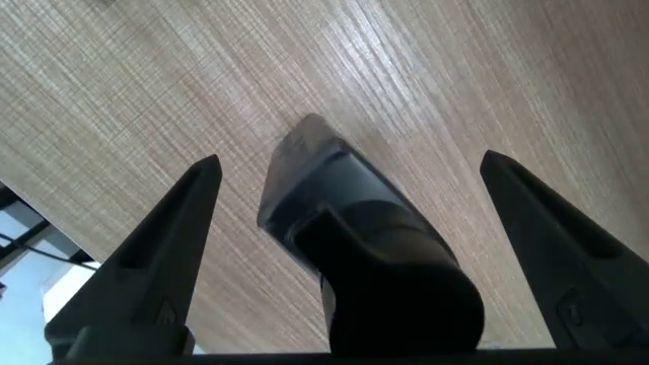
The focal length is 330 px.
How far back from the lens is point 530,41? Roughly is fine. Answer in a sentence. Its depth is about 18cm.
Find the distance between point 113,161 and the camera. Roughly is fine. Answer in a sentence. It's roughly 17cm from the lens.
Please tell me the depth of point 307,66 as seen from the camera. Roughly is fine. Tell me briefly. About 17cm from the camera.
Find the distance between point 353,52 and the camera. Roughly is fine. Tell me briefly. Around 17cm.
Depth to point 394,81, please. Roughly is fine. Tell me briefly. Somewhere near 18cm.
Distance of point 39,169 from camera < 12cm? no
distance camera point 74,141
Roughly is fine. Tell me briefly. Depth: 17cm.
